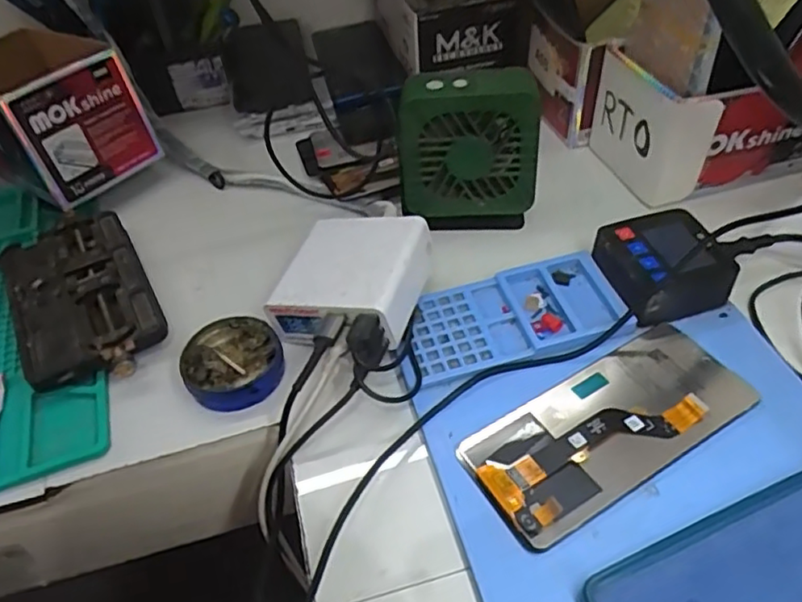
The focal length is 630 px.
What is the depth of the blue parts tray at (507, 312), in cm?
40.5
